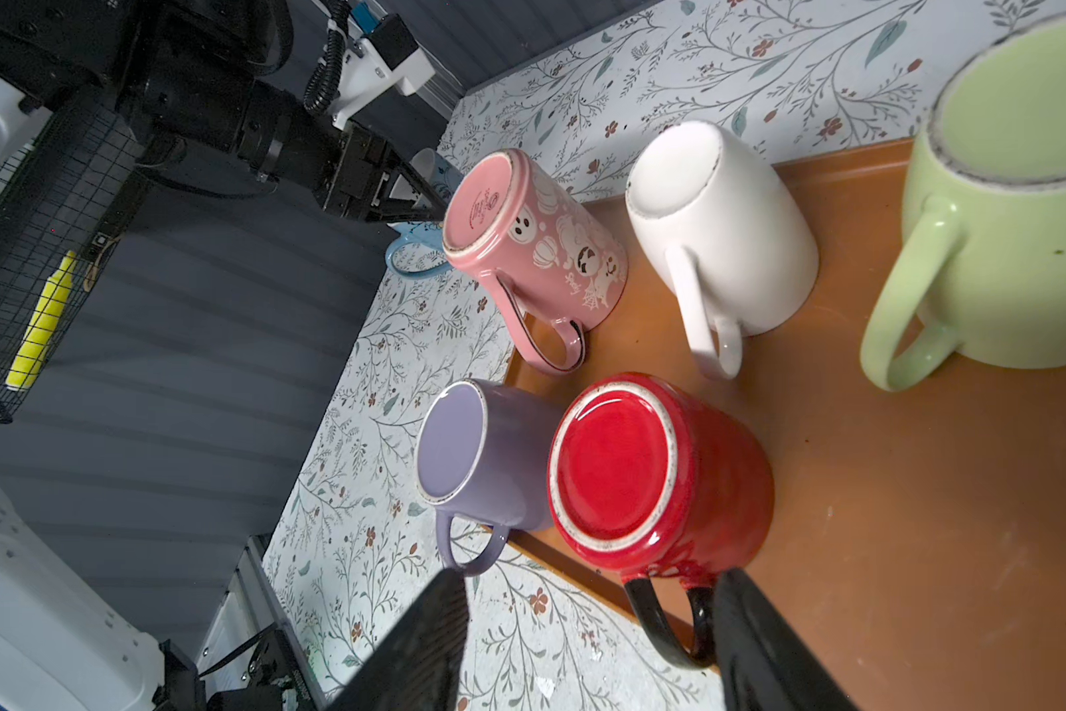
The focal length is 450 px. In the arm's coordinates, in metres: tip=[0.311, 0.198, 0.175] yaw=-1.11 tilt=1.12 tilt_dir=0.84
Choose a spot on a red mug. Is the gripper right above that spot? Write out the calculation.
Red mug: pixel (660, 477)
Where the gripper would land: (804, 608)
Error right in the picture ≈ -0.024 m
Error up in the picture ≈ 0.042 m
Picture right, in the arm's axes = (cos(yaw), sin(yaw)) = (cos(-1.11), sin(-1.11)) = (0.445, -0.896)
Picture up, in the arm's axes = (-sin(yaw), cos(yaw)) = (0.896, 0.445)
Move = error right · picture right + error up · picture up = -0.024 · (0.445, -0.896) + 0.042 · (0.896, 0.445) = (0.027, 0.040) m
New position = tip + move = (0.311, 0.198) + (0.027, 0.040) = (0.338, 0.238) m
Distance to move = √(0.027² + 0.040²) = 0.048 m
Lined up (within 0.02 m)? 0.048 ≥ 0.02, so no
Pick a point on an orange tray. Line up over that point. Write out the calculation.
Orange tray: pixel (1005, 557)
Where the gripper would land: (804, 608)
Error right in the picture ≈ 0.077 m
Error up in the picture ≈ 0.016 m
Picture right, in the arm's axes = (cos(yaw), sin(yaw)) = (cos(-1.11), sin(-1.11)) = (0.445, -0.896)
Picture up, in the arm's axes = (-sin(yaw), cos(yaw)) = (0.896, 0.445)
Move = error right · picture right + error up · picture up = 0.077 · (0.445, -0.896) + 0.016 · (0.896, 0.445) = (0.049, -0.062) m
New position = tip + move = (0.311, 0.198) + (0.049, -0.062) = (0.360, 0.136) m
Distance to move = √(0.049² + (-0.062)²) = 0.079 m
Lined up before moving (within 0.02 m)? 0.079 ≥ 0.02, so no
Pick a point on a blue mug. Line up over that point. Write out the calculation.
Blue mug: pixel (421, 234)
Where the gripper would land: (804, 608)
Error right in the picture ≈ -0.273 m
Error up in the picture ≈ 0.296 m
Picture right, in the arm's axes = (cos(yaw), sin(yaw)) = (cos(-1.11), sin(-1.11)) = (0.445, -0.896)
Picture up, in the arm's axes = (-sin(yaw), cos(yaw)) = (0.896, 0.445)
Move = error right · picture right + error up · picture up = -0.273 · (0.445, -0.896) + 0.296 · (0.896, 0.445) = (0.144, 0.376) m
New position = tip + move = (0.311, 0.198) + (0.144, 0.376) = (0.455, 0.574) m
Distance to move = √(0.144² + 0.376²) = 0.403 m
Lined up before moving (within 0.02 m)? 0.403 ≥ 0.02, so no
